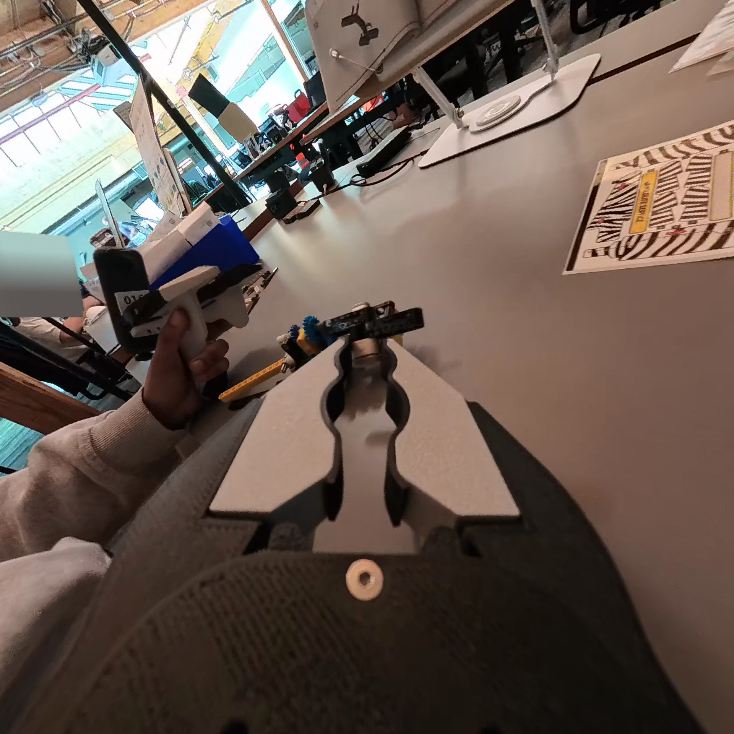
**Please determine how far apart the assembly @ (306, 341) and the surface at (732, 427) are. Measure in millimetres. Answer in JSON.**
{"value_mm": 224}

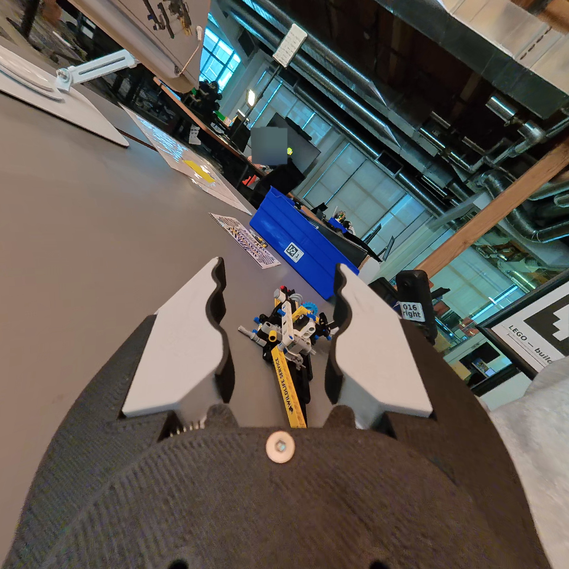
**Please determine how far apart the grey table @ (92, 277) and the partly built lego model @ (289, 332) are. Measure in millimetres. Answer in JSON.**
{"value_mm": 157}

